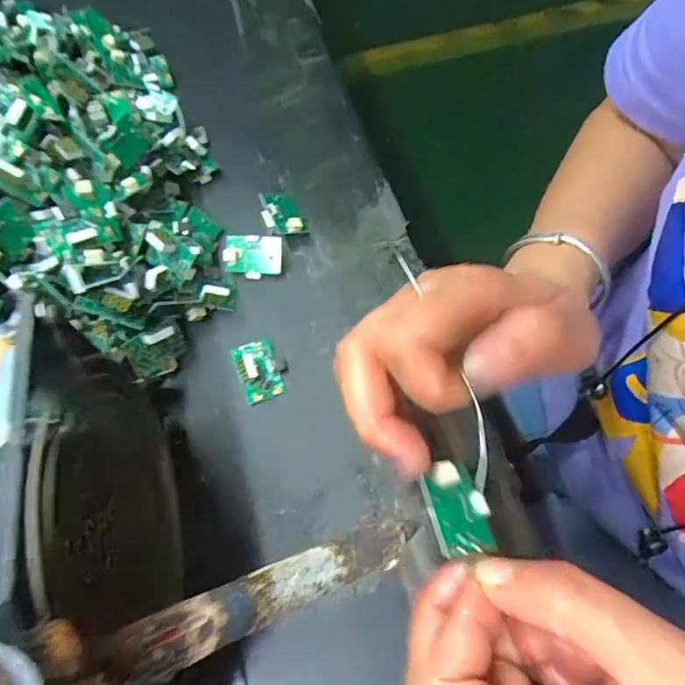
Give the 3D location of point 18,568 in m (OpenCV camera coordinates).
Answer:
(-0.073, 0.051, 0.115)

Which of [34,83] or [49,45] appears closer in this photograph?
[34,83]

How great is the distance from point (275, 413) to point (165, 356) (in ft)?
0.21

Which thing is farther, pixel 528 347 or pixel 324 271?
pixel 324 271

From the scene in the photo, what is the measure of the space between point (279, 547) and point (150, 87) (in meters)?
0.32

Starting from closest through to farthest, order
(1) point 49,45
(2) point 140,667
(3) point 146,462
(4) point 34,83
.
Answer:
(2) point 140,667 < (3) point 146,462 < (4) point 34,83 < (1) point 49,45

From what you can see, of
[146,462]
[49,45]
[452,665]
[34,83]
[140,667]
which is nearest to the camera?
[140,667]

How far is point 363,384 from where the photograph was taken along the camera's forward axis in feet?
0.57

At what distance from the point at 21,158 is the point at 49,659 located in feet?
0.78

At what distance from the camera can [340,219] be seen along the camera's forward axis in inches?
12.27

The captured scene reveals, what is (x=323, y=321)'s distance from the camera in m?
0.28

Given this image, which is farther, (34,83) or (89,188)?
(34,83)

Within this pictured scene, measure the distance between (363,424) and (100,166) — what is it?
20.3 centimetres

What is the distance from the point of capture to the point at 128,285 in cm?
23.7

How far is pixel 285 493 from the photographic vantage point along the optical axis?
0.24 metres

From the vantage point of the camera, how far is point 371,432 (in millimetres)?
172

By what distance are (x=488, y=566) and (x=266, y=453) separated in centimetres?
12.1

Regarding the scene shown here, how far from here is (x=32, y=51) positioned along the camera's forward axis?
31.4 centimetres

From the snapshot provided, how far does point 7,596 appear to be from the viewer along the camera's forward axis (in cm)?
11.0

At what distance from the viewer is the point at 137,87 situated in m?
0.35

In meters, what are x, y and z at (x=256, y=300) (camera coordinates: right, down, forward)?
(-0.049, -0.024, 0.288)

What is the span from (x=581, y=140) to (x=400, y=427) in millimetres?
266

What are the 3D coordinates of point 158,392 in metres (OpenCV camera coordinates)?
(-0.095, 0.026, 0.263)
